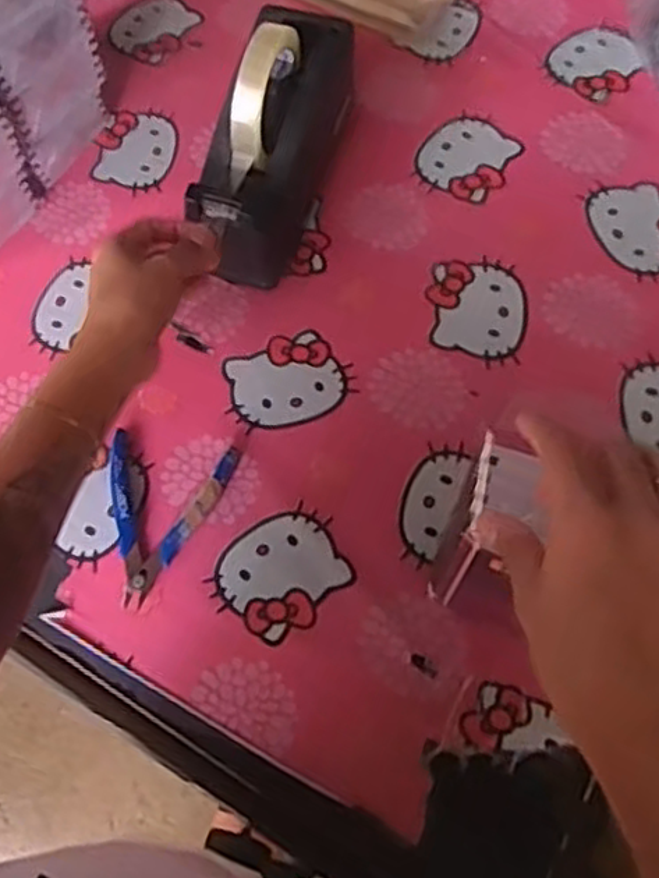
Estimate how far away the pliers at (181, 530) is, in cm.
58.8
